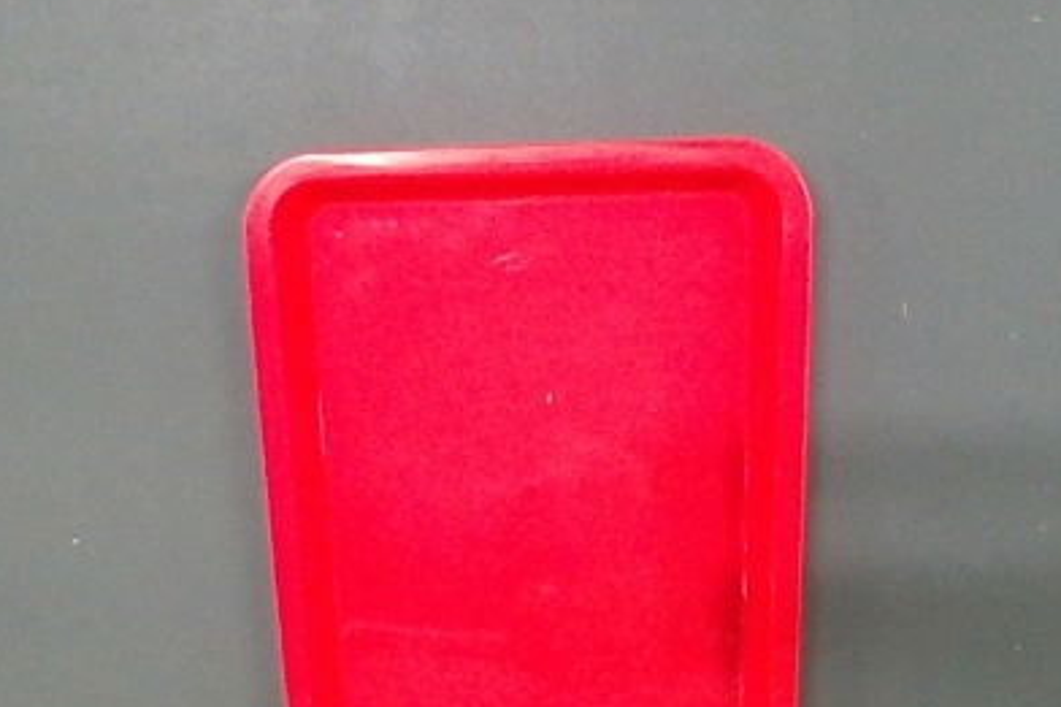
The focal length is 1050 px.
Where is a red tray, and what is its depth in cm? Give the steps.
Location: (288, 464)
Endpoints: (266, 468), (807, 468)
Span in the image = 807 - 266 = 541 px
Actual span ≈ 26.9 cm
Depth = focal length · actual span / span in the image = 1050 · 26.9 / 541 = 52.2 cm
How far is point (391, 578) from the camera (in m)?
0.558
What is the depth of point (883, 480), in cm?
52.6
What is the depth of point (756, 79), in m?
0.488
